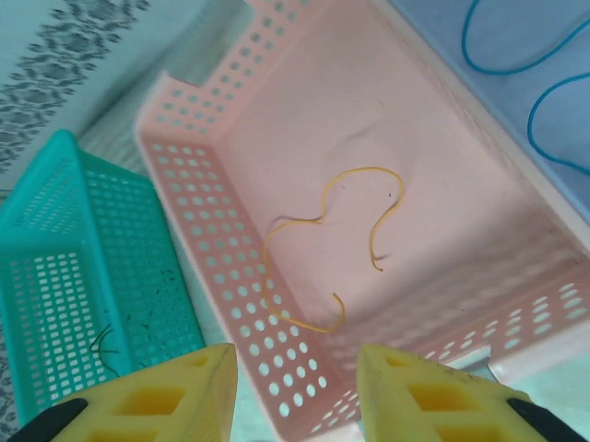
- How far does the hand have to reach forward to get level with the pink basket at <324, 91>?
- 24.8 cm
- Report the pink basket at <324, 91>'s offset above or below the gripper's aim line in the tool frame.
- up: 4.2 cm
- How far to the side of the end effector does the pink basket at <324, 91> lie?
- right: 2.5 cm
